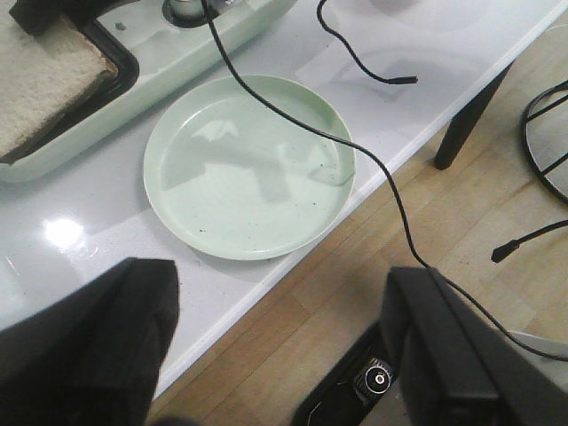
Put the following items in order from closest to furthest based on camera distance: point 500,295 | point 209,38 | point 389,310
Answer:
1. point 389,310
2. point 209,38
3. point 500,295

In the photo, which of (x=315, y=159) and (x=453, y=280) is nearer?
(x=315, y=159)

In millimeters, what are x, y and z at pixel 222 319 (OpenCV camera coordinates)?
(-50, 100, 346)

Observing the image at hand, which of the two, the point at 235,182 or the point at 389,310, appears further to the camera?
the point at 235,182

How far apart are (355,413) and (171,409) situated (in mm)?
420

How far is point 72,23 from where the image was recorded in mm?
314

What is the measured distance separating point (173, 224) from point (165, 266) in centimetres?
26.6

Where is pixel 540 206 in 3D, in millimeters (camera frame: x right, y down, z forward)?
(723, 37, 1243)

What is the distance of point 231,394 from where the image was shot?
102.4cm

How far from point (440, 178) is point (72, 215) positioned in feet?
3.613

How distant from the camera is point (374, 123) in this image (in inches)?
16.77

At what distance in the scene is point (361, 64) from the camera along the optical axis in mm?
453

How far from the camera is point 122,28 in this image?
1.283ft

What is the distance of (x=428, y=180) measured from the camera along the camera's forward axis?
1271 mm

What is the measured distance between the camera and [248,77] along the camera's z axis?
0.420m

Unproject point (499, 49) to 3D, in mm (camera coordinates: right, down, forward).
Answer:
(229, -153, 468)

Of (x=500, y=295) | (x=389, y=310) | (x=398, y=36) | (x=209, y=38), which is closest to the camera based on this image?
(x=389, y=310)

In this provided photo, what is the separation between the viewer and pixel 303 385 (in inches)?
40.70

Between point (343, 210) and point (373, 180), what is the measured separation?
0.042 m

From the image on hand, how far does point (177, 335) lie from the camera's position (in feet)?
1.112

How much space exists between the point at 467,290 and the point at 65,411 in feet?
3.929

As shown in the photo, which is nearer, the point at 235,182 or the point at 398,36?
the point at 235,182

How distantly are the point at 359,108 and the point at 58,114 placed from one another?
0.267 meters
